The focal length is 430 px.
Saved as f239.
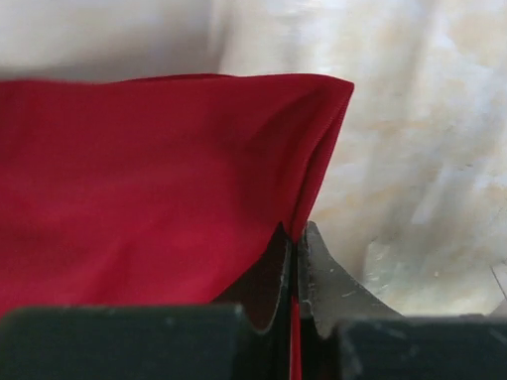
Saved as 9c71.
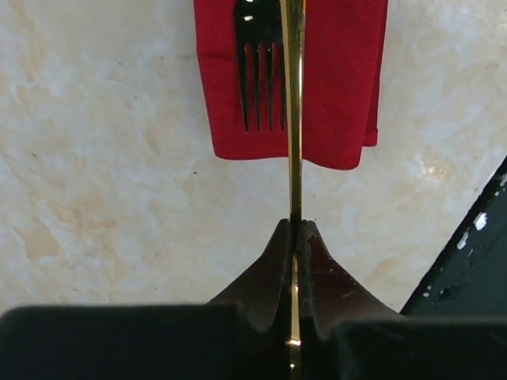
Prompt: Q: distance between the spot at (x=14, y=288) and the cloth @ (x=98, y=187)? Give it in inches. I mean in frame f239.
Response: Approx. 2.1 inches.

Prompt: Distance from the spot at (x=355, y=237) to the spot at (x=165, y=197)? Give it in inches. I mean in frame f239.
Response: Approx. 4.2 inches.

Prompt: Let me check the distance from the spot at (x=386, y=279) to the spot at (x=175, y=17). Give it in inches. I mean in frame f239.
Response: Approx. 7.5 inches.

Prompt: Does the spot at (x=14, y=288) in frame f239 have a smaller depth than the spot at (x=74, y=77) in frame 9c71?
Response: Yep.

